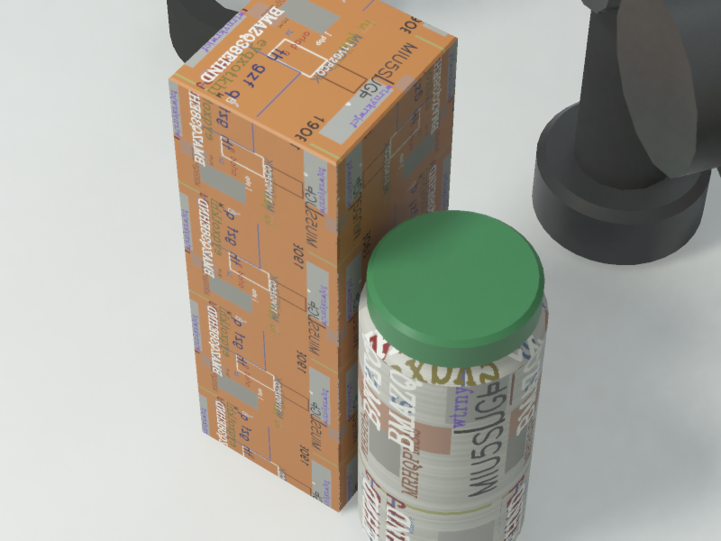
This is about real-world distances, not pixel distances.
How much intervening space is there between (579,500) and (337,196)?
21.2cm

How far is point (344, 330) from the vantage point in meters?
0.725

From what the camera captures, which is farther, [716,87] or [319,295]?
[319,295]

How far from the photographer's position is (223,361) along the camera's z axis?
784 millimetres

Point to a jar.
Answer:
(449, 380)

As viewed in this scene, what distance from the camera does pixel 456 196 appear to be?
91.6 centimetres

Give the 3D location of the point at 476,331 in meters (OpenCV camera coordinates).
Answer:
(0.038, 0.020, 0.679)

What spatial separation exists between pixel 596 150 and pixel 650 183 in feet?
0.096

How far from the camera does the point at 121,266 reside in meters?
0.890

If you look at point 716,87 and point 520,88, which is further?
point 520,88

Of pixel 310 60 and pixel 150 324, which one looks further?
pixel 150 324

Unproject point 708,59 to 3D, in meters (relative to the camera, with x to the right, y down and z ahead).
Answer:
(0.095, -0.058, 0.562)

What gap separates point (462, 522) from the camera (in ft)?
2.480

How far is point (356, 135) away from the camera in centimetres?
66.0

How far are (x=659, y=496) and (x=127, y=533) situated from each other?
21.1 cm

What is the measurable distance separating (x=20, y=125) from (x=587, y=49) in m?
0.271

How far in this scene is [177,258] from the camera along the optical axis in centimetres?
89.3

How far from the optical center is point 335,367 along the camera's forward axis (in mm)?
737
